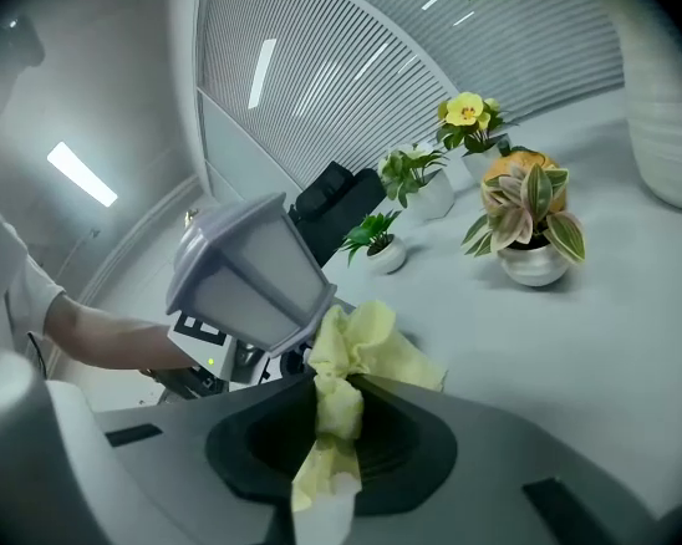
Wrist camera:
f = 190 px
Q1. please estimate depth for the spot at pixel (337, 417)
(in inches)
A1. 3.3 in.

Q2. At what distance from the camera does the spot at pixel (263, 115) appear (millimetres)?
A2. 948 mm.

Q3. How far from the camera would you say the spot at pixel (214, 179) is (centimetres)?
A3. 226.9 cm.

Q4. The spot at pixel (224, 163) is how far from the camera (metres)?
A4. 1.740 m.

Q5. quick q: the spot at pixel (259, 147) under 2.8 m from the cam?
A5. Yes.

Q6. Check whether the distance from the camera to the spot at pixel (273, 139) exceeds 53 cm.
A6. Yes.

